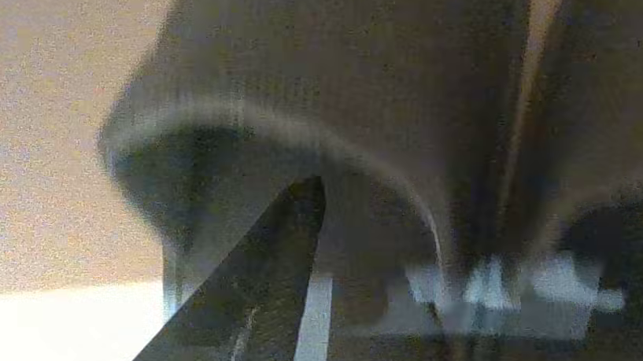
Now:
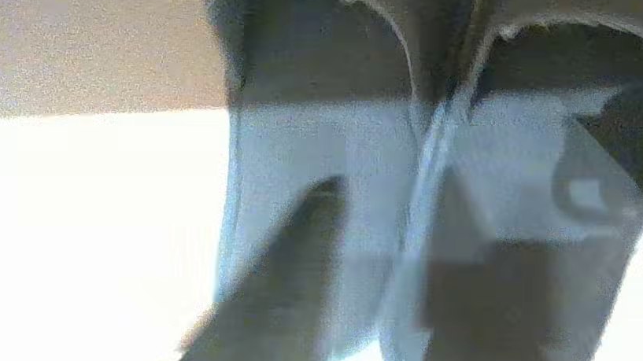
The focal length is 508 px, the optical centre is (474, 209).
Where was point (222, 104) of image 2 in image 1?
[153, 272]
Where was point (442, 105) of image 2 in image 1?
[480, 276]
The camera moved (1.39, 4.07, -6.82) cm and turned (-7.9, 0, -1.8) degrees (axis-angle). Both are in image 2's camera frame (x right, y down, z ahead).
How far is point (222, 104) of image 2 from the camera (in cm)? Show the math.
Match in image 1: (153, 272)
Lens distortion: small
With the camera's turn undone = (153, 272) rotated by (7.9, 0, 1.8) degrees = (154, 192)
Disparity in y = 192 - 104 = 88 px
Pixels from centre = 192 - 209 = -17 px
Depth = (focal length * move down - pixels from centre * move ahead) / disparity = (508 * 4.07 - (-17) * (-6.82)) / 88 = (2067.56 - 115.94) / 88 = 1951.62 / 88 = 22.2 cm
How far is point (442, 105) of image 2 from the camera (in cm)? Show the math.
Match in image 1: (480, 276)
Lens distortion: small
With the camera's turn undone = (480, 276) rotated by (7.9, 0, 1.8) degrees = (479, 206)
Disparity in y = 206 - 105 = 101 px
Pixels from centre = 206 - 209 = -3 px
Depth = (focal length * move down - pixels from centre * move ahead) / disparity = (508 * 4.07 - (-3) * (-6.82)) / 101 = (2067.56 - 20.46) / 101 = 2047.1 / 101 = 20.3 cm
